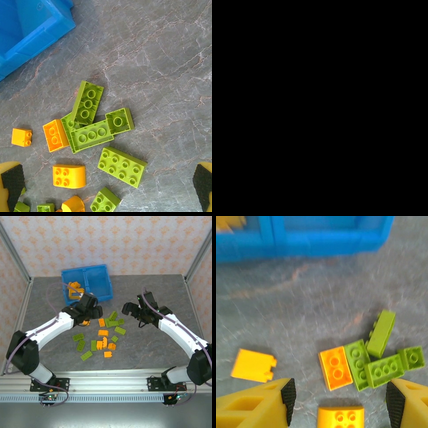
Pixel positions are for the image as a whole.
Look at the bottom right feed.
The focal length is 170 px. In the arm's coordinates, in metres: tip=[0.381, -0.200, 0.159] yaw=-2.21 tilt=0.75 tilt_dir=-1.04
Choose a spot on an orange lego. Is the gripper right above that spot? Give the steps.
Orange lego: at (341, 417)
Where the gripper would land: (304, 372)
Gap right in the picture ≈ 0.044 m
Gap up in the picture ≈ -0.054 m
Picture right, in the arm's axes = (cos(yaw), sin(yaw)) = (cos(-2.21), sin(-2.21)) = (-0.597, -0.803)
Picture up, in the arm's axes = (-sin(yaw), cos(yaw)) = (0.803, -0.597)
Move = gap right × picture right + gap up × picture up = 0.044 × (-0.597, -0.803) + (-0.054) × (0.803, -0.597) = (-0.070, -0.003) m
Goal = tip + move = (0.381, -0.200) + (-0.070, -0.003) = (0.311, -0.203) m
Distance to move = √((-0.070)² + (-0.003)²) = 0.070 m
Lined up (within 0.02 m)? 0.070 ≥ 0.02, so no
